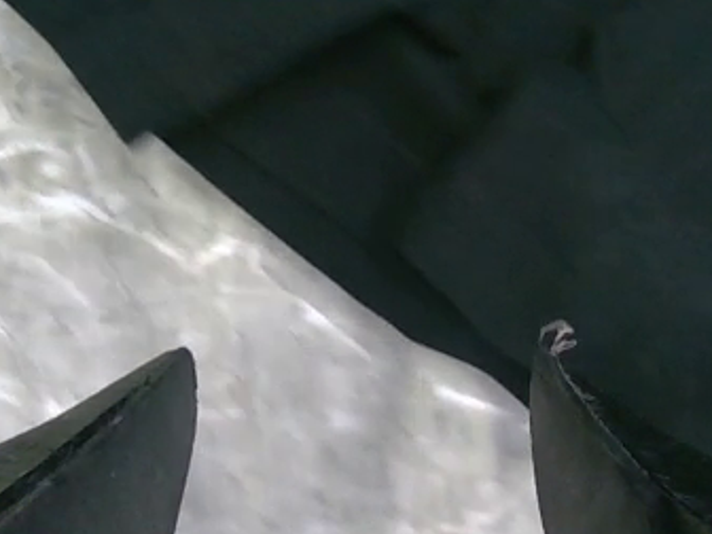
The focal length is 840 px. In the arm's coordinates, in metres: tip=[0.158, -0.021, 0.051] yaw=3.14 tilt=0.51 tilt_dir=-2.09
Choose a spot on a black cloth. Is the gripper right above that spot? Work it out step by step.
Black cloth: pixel (617, 49)
Where the gripper would land: (314, 270)
Offset right in the image ≈ 0.071 m
Offset up in the image ≈ 0.045 m
Image right, in the arm's axes = (cos(yaw), sin(yaw)) = (cos(3.14), sin(3.14)) = (-1.000, 0.002)
Image up, in the arm's axes = (-sin(yaw), cos(yaw)) = (-0.002, -1.000)
Move = offset right × image right + offset up × image up = 0.071 × (-1.000, 0.002) + 0.045 × (-0.002, -1.000) = (-0.071, -0.045) m
Goal = tip + move = (0.158, -0.021) + (-0.071, -0.045) = (0.087, -0.066) m
Distance to move = √((-0.071)² + (-0.045)²) = 0.084 m
Lined up (within 0.02 m)? 0.084 ≥ 0.02, so no
